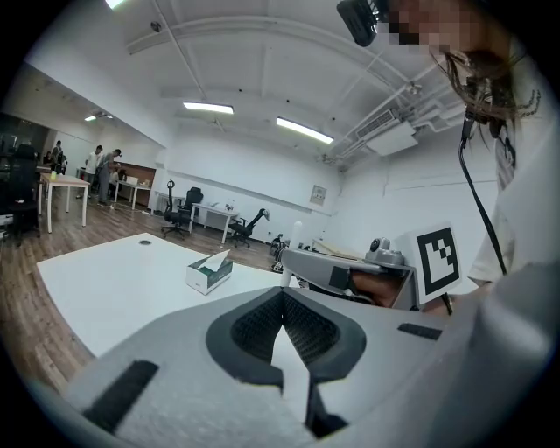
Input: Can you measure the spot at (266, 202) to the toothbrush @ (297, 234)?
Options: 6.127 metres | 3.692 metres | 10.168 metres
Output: 3.692 metres
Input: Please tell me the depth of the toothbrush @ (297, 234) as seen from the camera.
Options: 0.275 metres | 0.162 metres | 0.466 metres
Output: 0.162 metres
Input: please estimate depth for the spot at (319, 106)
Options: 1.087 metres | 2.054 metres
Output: 2.054 metres
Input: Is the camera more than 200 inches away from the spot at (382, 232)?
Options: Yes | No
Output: No
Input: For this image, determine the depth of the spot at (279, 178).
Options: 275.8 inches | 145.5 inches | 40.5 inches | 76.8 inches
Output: 145.5 inches
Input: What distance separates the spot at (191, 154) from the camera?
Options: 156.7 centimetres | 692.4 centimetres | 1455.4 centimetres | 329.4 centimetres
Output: 329.4 centimetres
